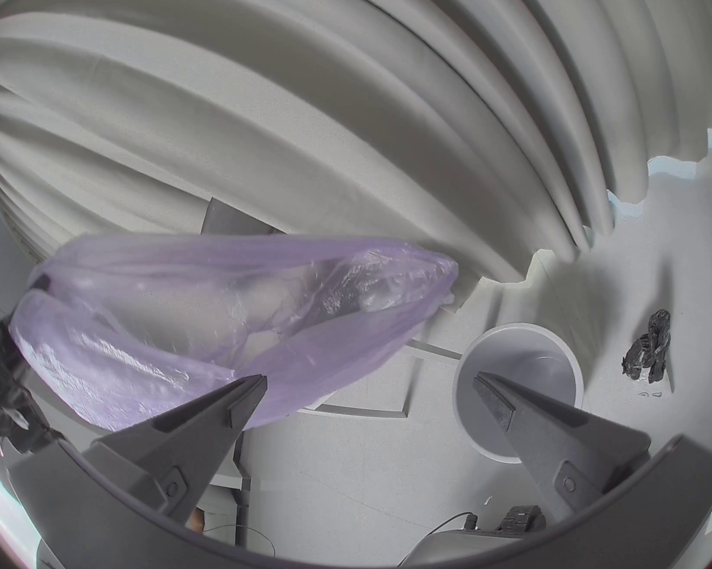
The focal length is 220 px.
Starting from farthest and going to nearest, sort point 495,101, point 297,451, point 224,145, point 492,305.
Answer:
point 297,451
point 492,305
point 224,145
point 495,101

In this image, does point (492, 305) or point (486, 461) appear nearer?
point (486, 461)

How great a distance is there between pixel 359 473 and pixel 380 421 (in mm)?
257

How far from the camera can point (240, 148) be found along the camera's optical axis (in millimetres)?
337

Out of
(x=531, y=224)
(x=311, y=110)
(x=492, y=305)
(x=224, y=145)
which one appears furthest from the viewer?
(x=492, y=305)

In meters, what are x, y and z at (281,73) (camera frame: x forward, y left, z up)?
(0.209, 0.099, 0.267)

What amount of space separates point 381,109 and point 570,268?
22.77 inches

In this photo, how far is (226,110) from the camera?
297 millimetres

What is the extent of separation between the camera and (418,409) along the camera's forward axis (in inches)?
27.29

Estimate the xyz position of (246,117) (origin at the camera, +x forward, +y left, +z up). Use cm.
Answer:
(31.3, 19.7, 28.9)

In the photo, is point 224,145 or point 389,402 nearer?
point 224,145

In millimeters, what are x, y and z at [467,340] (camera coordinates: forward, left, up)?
(643, -343, -177)

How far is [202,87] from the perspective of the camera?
0.243 meters

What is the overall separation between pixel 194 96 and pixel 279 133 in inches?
7.11

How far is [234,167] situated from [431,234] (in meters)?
0.447

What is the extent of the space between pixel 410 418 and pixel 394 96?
87.3 centimetres

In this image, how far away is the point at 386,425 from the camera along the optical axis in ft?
2.544

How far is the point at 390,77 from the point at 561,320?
2.041 ft

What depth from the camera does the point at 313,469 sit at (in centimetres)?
102.8

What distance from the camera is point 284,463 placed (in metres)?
1.301

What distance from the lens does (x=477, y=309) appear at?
0.646m

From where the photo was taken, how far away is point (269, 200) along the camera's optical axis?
15.58 inches

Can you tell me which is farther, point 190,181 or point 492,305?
point 492,305
